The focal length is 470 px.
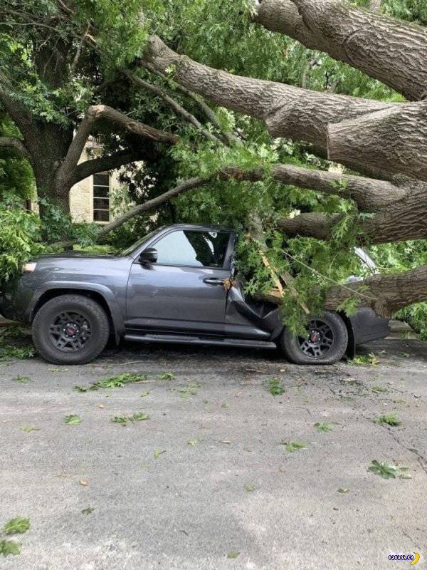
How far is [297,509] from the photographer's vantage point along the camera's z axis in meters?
2.86

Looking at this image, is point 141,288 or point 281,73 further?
point 281,73

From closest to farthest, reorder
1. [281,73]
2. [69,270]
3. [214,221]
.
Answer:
[69,270] → [214,221] → [281,73]

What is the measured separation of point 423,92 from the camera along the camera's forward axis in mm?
3477

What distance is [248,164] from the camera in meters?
5.13

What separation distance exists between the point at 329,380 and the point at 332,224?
6.04ft

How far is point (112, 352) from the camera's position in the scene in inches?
257

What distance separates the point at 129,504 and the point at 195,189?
5.55 meters

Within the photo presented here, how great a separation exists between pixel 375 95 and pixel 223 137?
245 centimetres

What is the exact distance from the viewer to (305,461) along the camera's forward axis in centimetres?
351

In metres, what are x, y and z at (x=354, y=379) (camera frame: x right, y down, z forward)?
(1.71, 1.14, 5.69)

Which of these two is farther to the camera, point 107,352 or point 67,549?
point 107,352

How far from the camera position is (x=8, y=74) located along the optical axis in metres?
8.43

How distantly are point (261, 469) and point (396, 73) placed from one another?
315 centimetres

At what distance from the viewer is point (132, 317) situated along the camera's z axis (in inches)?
226

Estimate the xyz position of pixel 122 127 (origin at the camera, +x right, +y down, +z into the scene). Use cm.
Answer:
(-180, -312, 930)

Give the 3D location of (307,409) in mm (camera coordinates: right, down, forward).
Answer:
(919, 1219, 4609)

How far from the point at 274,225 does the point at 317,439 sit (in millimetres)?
2923

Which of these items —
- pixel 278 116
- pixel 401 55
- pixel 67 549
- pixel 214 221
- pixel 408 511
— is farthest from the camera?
pixel 214 221

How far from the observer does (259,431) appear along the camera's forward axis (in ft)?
13.2

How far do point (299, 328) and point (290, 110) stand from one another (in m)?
2.38

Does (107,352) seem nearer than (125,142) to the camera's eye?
Yes

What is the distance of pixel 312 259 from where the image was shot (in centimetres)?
534
